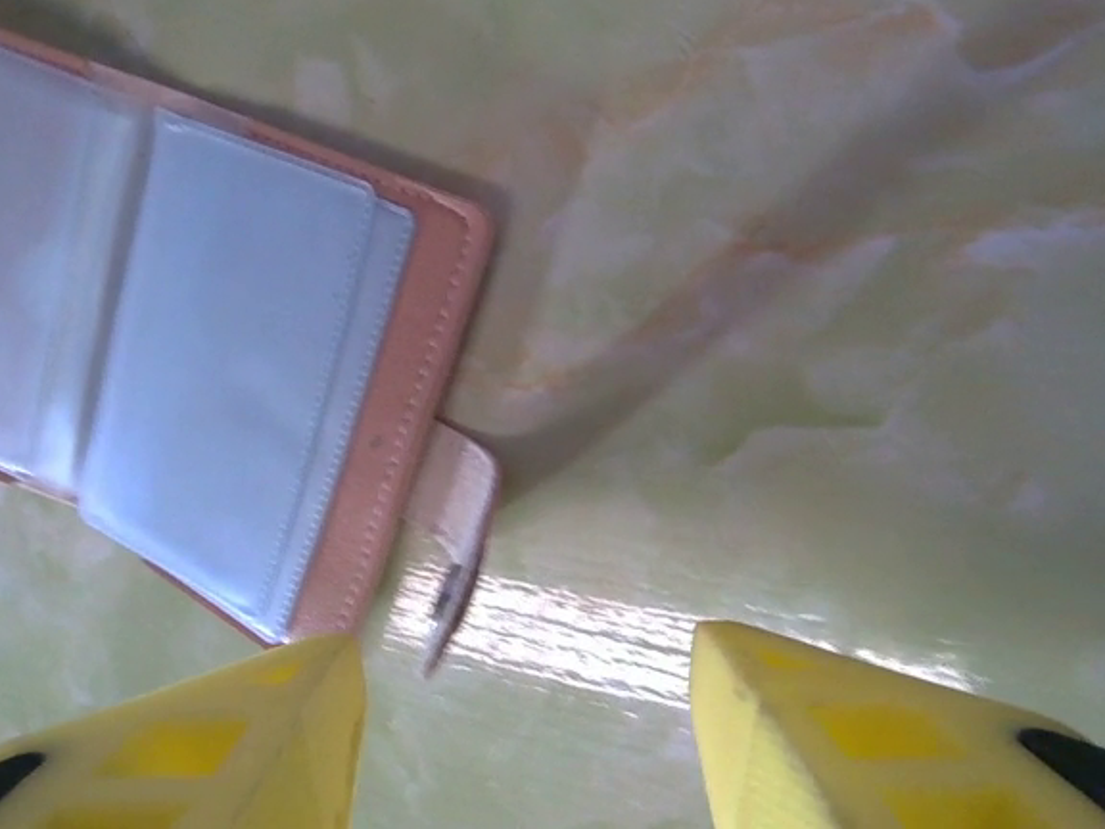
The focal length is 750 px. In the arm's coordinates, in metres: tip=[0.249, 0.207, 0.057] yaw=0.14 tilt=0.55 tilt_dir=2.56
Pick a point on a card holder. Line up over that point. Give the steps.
Card holder: at (183, 331)
Spot straight below the gripper: (629, 554)
Gap right in the picture: about -0.095 m
Gap up in the picture: about 0.042 m
Picture right, in the arm's axes = (cos(yaw), sin(yaw)) = (cos(0.14), sin(0.14)) = (0.990, 0.140)
Picture up, in the arm's axes = (-sin(yaw), cos(yaw)) = (-0.140, 0.990)
Move = gap right * picture right + gap up * picture up = -0.095 * (0.990, 0.140) + 0.042 * (-0.140, 0.990) = (-0.100, 0.028) m
Goal = tip + move = (0.249, 0.207) + (-0.100, 0.028) = (0.149, 0.235) m
Length of the move = sqrt((-0.100)^2 + 0.028^2) = 0.104 m
Lined up before moving (within 0.02 m)? 0.104 >= 0.02, so no
